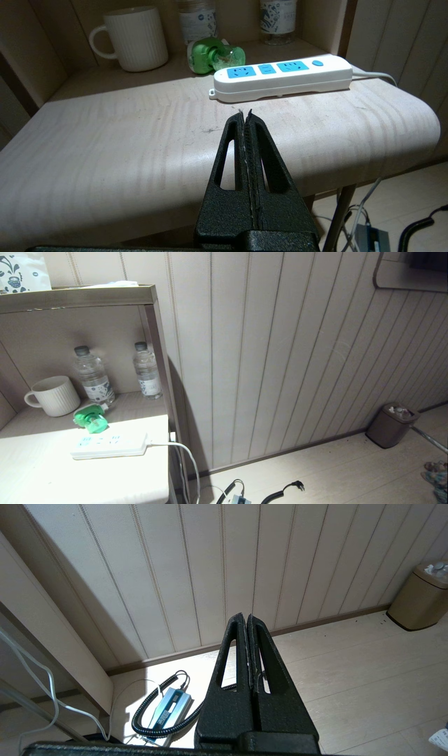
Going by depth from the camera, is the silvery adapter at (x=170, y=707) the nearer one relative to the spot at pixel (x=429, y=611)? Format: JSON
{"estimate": true}
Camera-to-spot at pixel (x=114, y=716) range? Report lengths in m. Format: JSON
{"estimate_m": 0.83}
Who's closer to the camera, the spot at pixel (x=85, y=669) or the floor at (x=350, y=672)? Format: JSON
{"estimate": "spot at pixel (x=85, y=669)"}
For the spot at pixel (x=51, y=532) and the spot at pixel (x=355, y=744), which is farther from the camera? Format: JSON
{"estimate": "spot at pixel (x=355, y=744)"}
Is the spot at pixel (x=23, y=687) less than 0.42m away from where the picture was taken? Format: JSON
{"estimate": false}
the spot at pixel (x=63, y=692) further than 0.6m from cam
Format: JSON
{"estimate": true}
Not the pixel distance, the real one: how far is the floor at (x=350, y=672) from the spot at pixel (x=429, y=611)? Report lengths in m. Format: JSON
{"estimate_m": 0.46}
